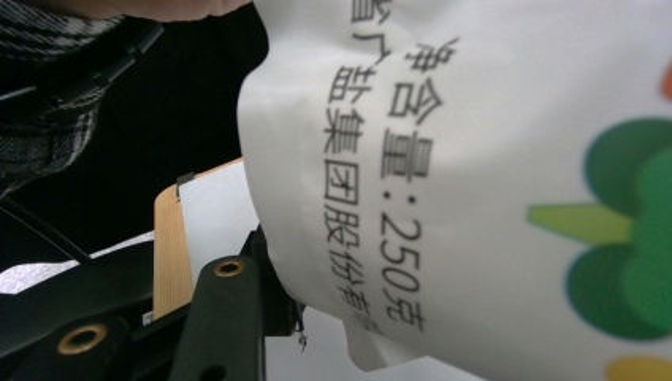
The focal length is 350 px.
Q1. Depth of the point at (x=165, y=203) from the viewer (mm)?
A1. It's roughly 378 mm from the lens.

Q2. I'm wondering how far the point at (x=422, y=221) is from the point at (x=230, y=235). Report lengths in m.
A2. Best guess: 0.252 m.

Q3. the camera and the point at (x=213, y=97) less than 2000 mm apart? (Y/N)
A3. Y.

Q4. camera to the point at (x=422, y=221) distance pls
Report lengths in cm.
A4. 5.7 cm from the camera.

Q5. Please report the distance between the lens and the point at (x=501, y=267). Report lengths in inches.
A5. Estimated at 2.0 in.

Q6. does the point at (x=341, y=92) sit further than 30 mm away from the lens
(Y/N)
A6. Y.

